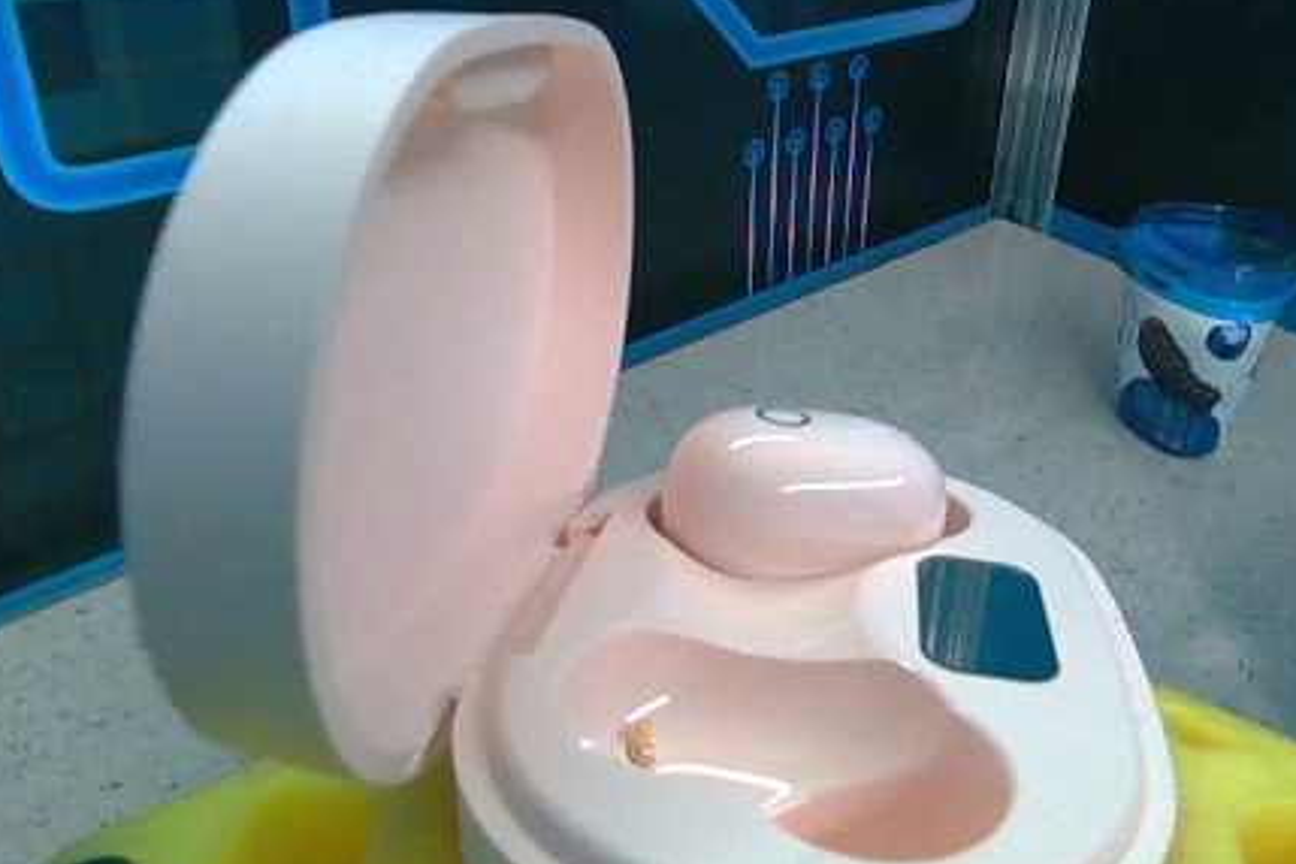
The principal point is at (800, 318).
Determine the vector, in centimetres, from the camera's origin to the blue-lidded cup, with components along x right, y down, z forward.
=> [19.7, -2.2, 56.2]
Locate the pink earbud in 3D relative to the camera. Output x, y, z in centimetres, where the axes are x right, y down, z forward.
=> [-0.2, 1.2, 8.0]
